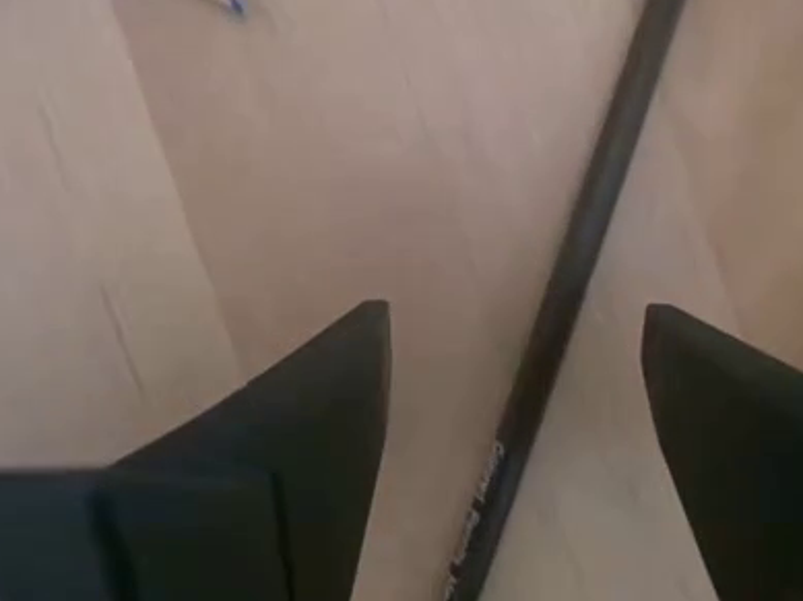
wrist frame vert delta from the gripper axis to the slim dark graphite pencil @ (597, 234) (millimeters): up 10
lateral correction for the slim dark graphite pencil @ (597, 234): right
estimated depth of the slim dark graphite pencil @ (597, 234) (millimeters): 130
